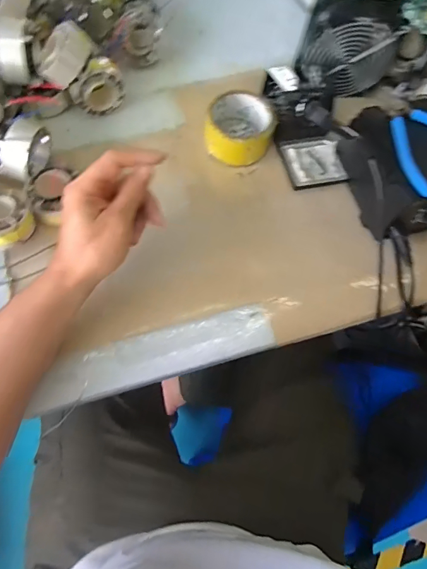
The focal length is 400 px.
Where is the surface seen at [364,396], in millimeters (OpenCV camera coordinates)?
(255, 189, 687)

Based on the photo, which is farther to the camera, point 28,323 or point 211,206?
point 211,206

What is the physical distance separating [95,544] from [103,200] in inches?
15.44

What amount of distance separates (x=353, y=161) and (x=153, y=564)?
0.508m

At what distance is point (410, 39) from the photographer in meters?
0.584

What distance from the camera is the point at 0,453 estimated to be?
1.178ft

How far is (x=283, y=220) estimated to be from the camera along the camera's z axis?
50.1 cm

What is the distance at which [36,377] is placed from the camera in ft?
1.218

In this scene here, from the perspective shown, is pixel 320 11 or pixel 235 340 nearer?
pixel 235 340

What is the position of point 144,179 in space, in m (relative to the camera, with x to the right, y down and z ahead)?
(-0.065, -0.099, 0.378)

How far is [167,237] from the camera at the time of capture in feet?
1.549

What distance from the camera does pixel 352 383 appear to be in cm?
68.9

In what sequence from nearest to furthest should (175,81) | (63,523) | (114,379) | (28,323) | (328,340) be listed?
(28,323), (114,379), (63,523), (175,81), (328,340)

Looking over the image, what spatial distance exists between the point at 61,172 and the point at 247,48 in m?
0.361

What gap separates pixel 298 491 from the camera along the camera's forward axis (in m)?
0.550

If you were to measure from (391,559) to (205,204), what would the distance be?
1058 mm

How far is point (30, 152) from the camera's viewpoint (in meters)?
0.445

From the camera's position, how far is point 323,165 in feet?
1.721

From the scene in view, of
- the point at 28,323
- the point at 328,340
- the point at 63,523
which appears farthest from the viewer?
the point at 328,340

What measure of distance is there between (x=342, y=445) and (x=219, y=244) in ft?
1.194

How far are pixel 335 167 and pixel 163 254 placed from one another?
0.252m

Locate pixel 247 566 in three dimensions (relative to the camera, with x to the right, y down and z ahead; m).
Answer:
(0.033, 0.270, 0.386)

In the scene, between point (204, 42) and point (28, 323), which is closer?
point (28, 323)
